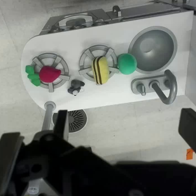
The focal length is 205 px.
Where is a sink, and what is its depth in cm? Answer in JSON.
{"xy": [155, 56], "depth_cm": 70.0}
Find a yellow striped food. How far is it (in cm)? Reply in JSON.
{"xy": [100, 70], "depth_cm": 64.0}
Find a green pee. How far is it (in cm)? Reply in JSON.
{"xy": [127, 63], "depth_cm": 65.7}
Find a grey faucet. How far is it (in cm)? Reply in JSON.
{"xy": [155, 85], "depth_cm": 71.5}
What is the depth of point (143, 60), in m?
0.706
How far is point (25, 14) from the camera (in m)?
1.141
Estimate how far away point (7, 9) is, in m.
1.125
